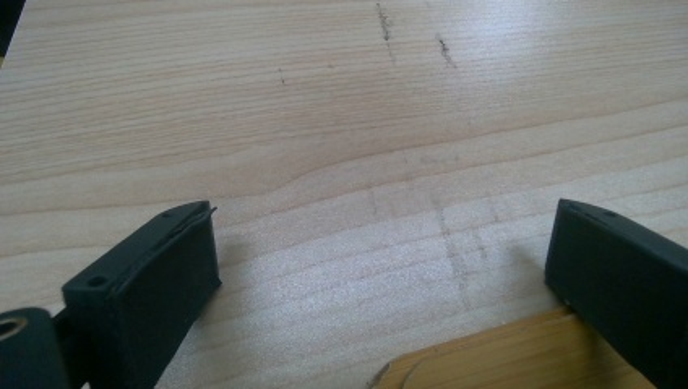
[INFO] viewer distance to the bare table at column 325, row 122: 12.1 cm
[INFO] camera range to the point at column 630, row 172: 11.1 cm
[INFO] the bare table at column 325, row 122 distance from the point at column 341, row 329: 6.7 cm
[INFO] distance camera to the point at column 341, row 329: 9.1 cm
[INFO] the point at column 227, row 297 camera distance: 9.5 cm
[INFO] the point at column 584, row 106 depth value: 12.4 cm
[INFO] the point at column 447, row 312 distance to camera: 9.3 cm
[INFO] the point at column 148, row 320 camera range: 6.2 cm
